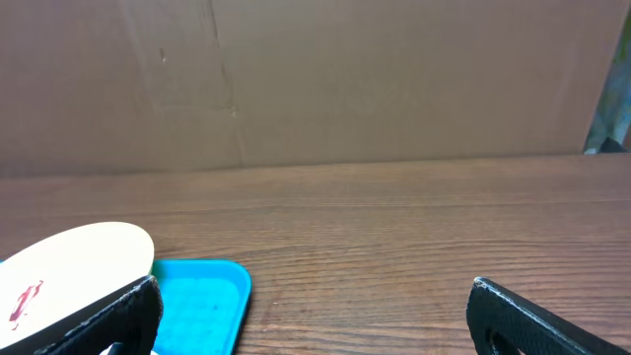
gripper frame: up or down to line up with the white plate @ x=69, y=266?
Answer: Down.
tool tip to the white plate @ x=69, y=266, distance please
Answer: Around 40.5 cm.
